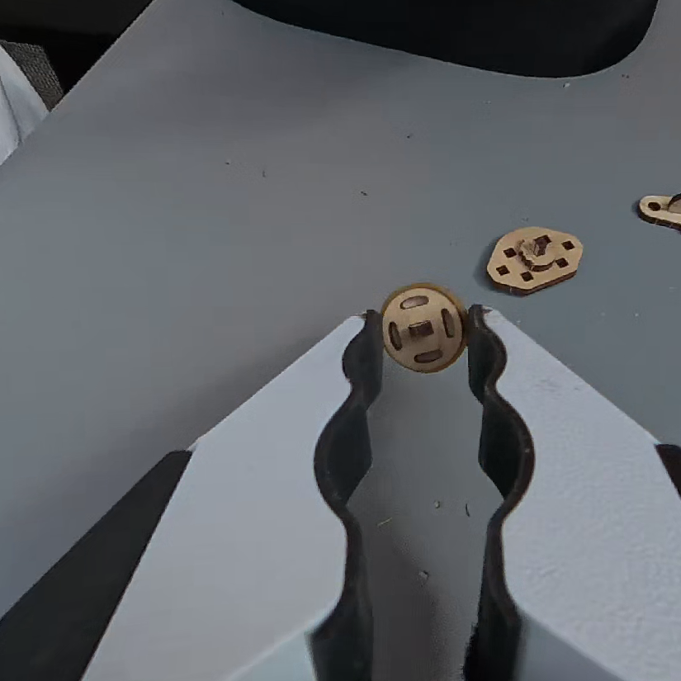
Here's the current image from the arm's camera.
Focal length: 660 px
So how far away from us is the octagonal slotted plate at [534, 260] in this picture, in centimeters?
Around 19.3 cm
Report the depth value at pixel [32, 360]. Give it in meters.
Around 0.203 m
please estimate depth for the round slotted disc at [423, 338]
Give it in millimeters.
Around 150 mm
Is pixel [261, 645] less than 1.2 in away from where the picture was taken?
Nope
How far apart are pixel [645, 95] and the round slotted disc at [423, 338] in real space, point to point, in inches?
Around 6.3 in
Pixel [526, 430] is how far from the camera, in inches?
Around 3.7 in
